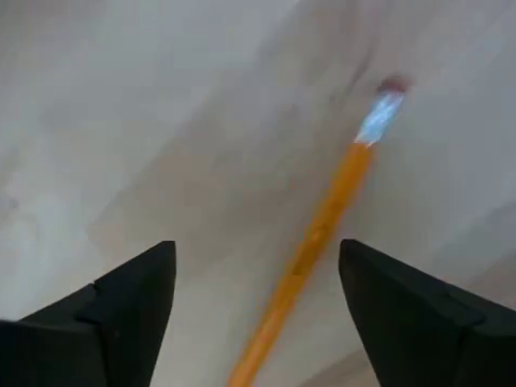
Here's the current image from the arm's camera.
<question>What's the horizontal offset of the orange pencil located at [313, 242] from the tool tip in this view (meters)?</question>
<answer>Roughly 0.019 m right.</answer>
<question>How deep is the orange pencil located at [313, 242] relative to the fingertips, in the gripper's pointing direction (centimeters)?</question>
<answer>The orange pencil located at [313, 242]: 0.9 cm.</answer>
